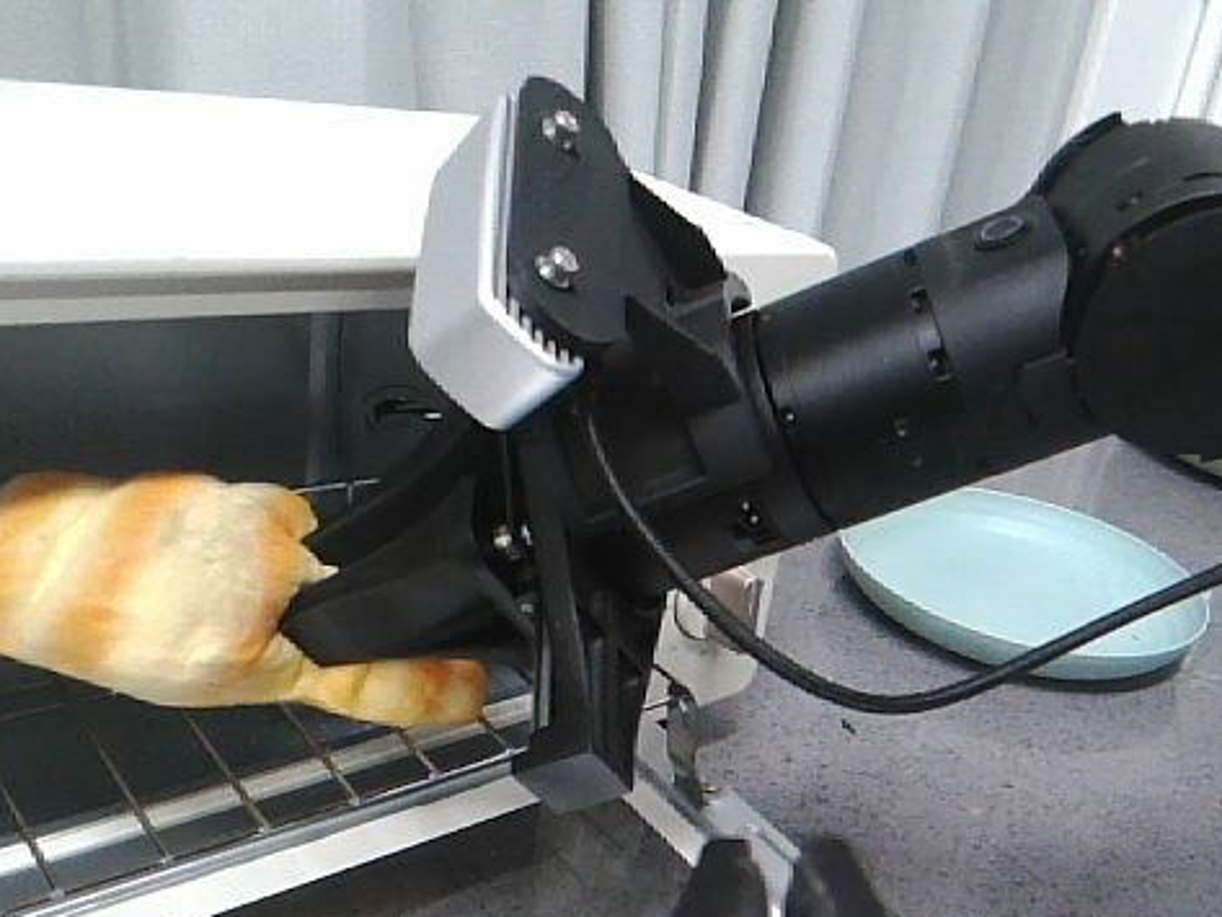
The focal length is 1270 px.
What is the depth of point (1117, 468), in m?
0.90
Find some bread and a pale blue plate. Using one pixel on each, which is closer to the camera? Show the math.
Bread: pixel (145, 587), depth ≈ 30.9 cm
Pale blue plate: pixel (977, 569), depth ≈ 67.8 cm
Compare the depths: 30.9 < 67.8
Answer: bread
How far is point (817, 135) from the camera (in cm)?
75.9
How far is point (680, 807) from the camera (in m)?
0.41
